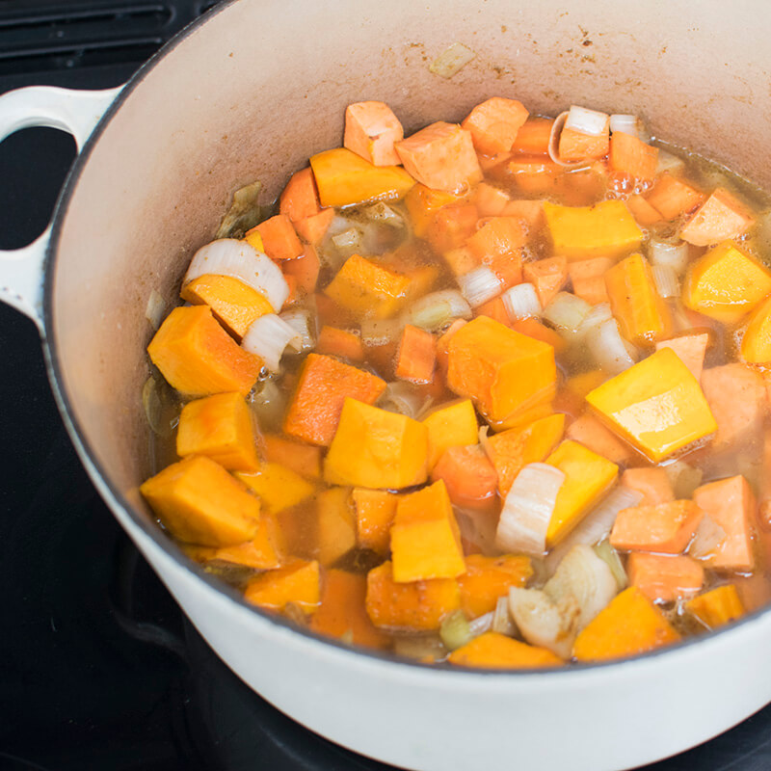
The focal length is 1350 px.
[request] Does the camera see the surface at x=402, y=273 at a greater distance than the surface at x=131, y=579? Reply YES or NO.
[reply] YES
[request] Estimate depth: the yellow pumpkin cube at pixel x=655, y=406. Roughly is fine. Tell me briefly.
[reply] Measured from the camera, the yellow pumpkin cube at pixel x=655, y=406 is 0.39 metres away.
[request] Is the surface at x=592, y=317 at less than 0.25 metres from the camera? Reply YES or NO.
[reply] NO
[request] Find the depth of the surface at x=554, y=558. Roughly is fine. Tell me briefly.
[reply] The distance from the camera to the surface at x=554, y=558 is 0.37 metres.
